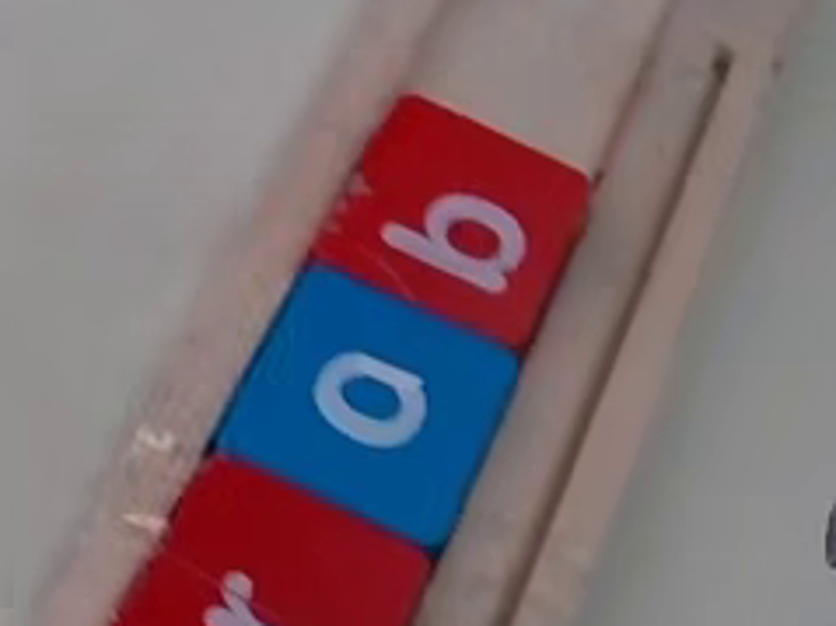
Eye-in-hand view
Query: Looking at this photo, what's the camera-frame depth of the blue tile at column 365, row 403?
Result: Its depth is about 17.3 cm.
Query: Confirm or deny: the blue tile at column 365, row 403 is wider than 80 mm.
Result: No
